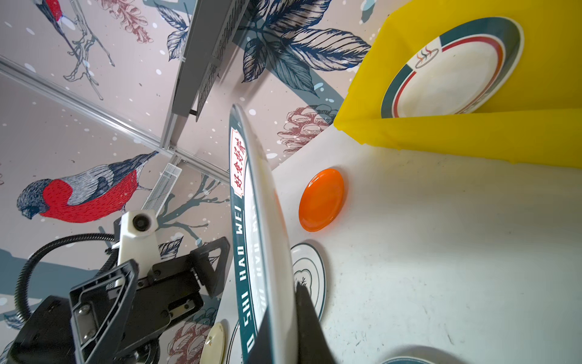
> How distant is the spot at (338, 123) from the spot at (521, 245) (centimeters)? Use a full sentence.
The direct distance between the spot at (521, 245) and the spot at (338, 123) works out to 29.0 centimeters.
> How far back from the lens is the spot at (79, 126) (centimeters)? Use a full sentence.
The z-distance from the camera to the spot at (79, 126) is 73.1 centimeters.
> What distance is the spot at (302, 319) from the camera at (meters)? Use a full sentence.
In this image, the depth of the spot at (302, 319) is roughly 0.072 meters.
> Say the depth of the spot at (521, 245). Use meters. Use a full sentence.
The spot at (521, 245) appears at a camera distance of 0.206 meters.
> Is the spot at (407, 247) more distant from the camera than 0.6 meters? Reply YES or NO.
NO
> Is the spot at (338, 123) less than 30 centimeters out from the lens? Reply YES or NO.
NO
